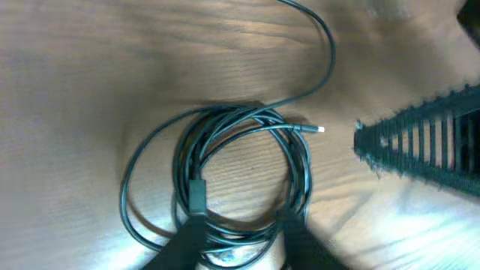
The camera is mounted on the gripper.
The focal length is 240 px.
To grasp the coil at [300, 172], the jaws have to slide right.
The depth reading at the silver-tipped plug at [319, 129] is twenty-seven centimetres.
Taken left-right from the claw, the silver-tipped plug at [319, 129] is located nine centimetres right.
